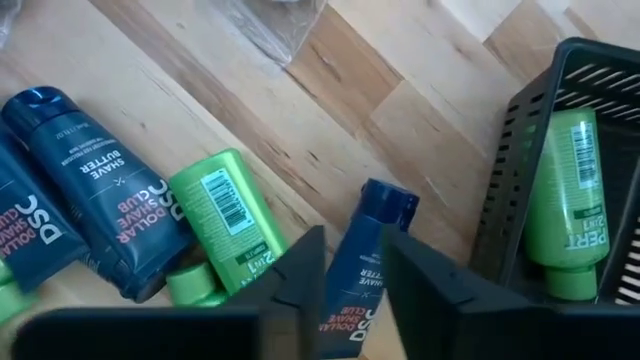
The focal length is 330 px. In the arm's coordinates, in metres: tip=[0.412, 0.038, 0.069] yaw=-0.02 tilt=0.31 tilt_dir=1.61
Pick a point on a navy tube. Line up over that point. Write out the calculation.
Navy tube: at (362, 262)
Going straight down, the gripper lands at: (348, 205)
Error right in the picture ≈ 0.006 m
Error up in the picture ≈ -0.025 m
Picture right, in the arm's axes = (cos(yaw), sin(yaw)) = (cos(-0.02), sin(-0.02)) = (1.000, -0.020)
Picture up, in the arm's axes = (-sin(yaw), cos(yaw)) = (0.020, 1.000)
Move = error right · picture right + error up · picture up = 0.006 · (1.000, -0.020) + (-0.025) · (0.020, 1.000) = (0.005, -0.025) m
Target = tip + move = (0.412, 0.038) + (0.005, -0.025) = (0.417, 0.013) m
Length of the move = √(0.005² + (-0.025)²) = 0.025 m
Lined up before moving (within 0.02 m)? 0.025 ≥ 0.02, so no
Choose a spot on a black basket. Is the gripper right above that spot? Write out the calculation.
Black basket: at (520, 170)
Going straight down, the gripper lands at: (348, 205)
Error right in the picture ≈ 0.076 m
Error up in the picture ≈ 0.021 m
Picture right, in the arm's axes = (cos(yaw), sin(yaw)) = (cos(-0.02), sin(-0.02)) = (1.000, -0.020)
Picture up, in the arm's axes = (-sin(yaw), cos(yaw)) = (0.020, 1.000)
Move = error right · picture right + error up · picture up = 0.076 · (1.000, -0.020) + 0.021 · (0.020, 1.000) = (0.076, 0.019) m
Target = tip + move = (0.412, 0.038) + (0.076, 0.019) = (0.488, 0.057) m
Length of the move = √(0.076² + 0.019²) = 0.078 m
Lined up (within 0.02 m)? 0.078 ≥ 0.02, so no
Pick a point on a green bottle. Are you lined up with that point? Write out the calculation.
Green bottle: at (572, 204)
Going straight down, the gripper lands at: (348, 205)
Error right in the picture ≈ 0.112 m
Error up in the picture ≈ 0.003 m
Picture right, in the arm's axes = (cos(yaw), sin(yaw)) = (cos(-0.02), sin(-0.02)) = (1.000, -0.020)
Picture up, in the arm's axes = (-sin(yaw), cos(yaw)) = (0.020, 1.000)
Move = error right · picture right + error up · picture up = 0.112 · (1.000, -0.020) + 0.003 · (0.020, 1.000) = (0.112, 0.001) m
Target = tip + move = (0.412, 0.038) + (0.112, 0.001) = (0.524, 0.039) m
Length of the move = √(0.112² + 0.001²) = 0.112 m
Lined up (within 0.02 m)? 0.112 ≥ 0.02, so no
